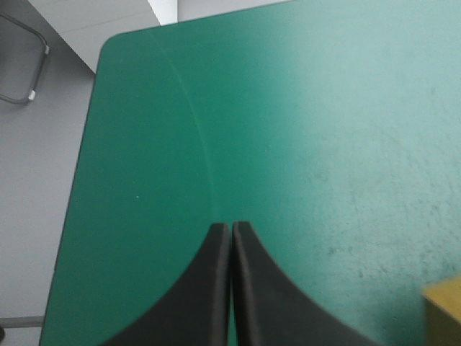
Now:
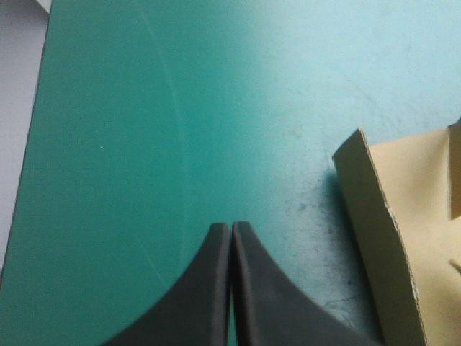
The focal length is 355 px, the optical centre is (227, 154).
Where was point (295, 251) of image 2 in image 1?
[326, 296]
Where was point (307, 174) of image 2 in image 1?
[335, 217]
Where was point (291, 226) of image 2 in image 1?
[321, 270]
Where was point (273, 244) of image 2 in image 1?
[303, 288]
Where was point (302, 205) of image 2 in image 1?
[331, 249]
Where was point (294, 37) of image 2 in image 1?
[318, 86]
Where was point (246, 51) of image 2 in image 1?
[273, 101]
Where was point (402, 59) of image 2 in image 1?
[426, 102]
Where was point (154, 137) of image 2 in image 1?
[188, 183]
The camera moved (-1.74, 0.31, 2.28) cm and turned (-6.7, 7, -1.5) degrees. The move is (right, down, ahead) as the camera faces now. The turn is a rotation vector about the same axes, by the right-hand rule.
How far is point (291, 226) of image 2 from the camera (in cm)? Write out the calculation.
Same point in image 1: (321, 270)
Lens distortion: small
Corrected for the turn = (321, 270) rotated by (6.7, -7, 1.5) degrees = (271, 225)
Shift in x = 271 - 291 = -20 px
Pixels from centre = 271 - 227 = 44 px
Depth = (focal length × move right - pixels from centre × move ahead) / shift = (355 × (-1.74) - 44 × 2.28) / (-20) = (-617.7 - 100.32) / (-20) = -718.02 / (-20) = 35.9 cm
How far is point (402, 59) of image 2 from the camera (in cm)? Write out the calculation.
Same point in image 1: (426, 102)
Lens distortion: small
Corrected for the turn = (426, 102) rotated by (6.7, -7, 1.5) degrees = (378, 68)
Shift in x = 378 - 402 = -24 px
Pixels from centre = 378 - 227 = 151 px
Depth = (focal length × move right - pixels from centre × move ahead) / shift = (355 × (-1.74) - 151 × 2.28) / (-24) = (-617.7 - 344.28) / (-24) = -961.98 / (-24) = 40.1 cm
